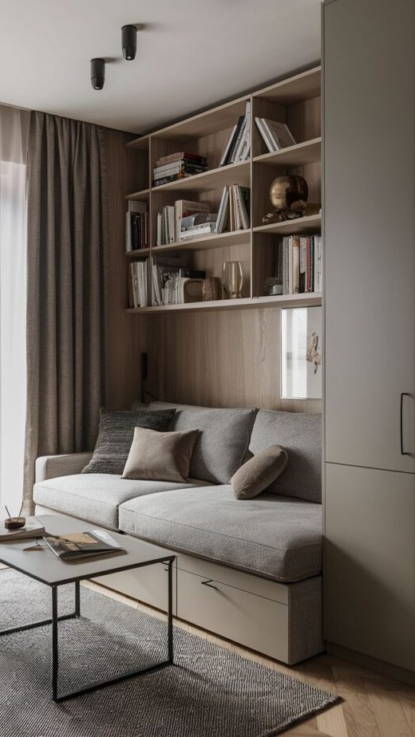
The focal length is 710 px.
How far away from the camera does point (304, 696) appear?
2.43 metres

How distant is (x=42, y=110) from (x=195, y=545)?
2.81m

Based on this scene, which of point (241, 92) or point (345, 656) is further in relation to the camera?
point (241, 92)

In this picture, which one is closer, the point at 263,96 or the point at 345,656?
the point at 345,656

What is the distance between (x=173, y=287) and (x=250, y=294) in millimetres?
586

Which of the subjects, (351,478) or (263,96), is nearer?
(351,478)

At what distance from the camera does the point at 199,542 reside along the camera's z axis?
2952 mm

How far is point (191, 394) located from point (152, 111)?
1773 mm

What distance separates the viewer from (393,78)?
2.54 meters

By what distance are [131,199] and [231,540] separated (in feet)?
8.85

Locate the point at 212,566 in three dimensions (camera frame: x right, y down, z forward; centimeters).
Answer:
(2, 83, 296)

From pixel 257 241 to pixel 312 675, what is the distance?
212cm

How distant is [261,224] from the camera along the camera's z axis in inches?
146

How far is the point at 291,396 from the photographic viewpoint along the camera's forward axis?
3.88 m

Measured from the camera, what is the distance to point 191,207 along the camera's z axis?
4256mm

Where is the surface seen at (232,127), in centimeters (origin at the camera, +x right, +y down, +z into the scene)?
(15, -143, 420)

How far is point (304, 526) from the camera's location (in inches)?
111

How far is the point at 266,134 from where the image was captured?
12.0ft

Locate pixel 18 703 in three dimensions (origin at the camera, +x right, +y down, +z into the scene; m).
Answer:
(-0.64, 1.13, 2.38)

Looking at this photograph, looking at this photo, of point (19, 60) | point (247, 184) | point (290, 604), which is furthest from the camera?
point (247, 184)

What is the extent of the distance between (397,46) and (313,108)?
120 centimetres

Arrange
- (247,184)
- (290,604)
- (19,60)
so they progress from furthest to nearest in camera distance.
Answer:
(247,184), (19,60), (290,604)

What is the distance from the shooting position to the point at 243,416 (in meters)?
3.83
